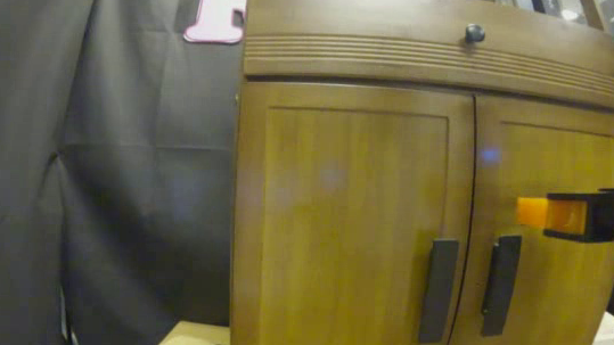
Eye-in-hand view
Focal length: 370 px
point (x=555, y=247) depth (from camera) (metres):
0.288
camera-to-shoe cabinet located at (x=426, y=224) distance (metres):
0.304
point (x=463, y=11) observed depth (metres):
0.292
